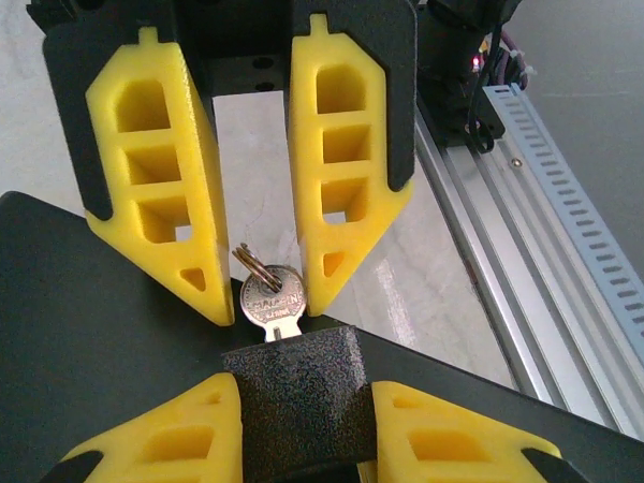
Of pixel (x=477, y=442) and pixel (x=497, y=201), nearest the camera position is pixel (x=477, y=442).
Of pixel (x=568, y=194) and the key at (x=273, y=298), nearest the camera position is the key at (x=273, y=298).
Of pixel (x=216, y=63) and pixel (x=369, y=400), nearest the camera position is pixel (x=369, y=400).
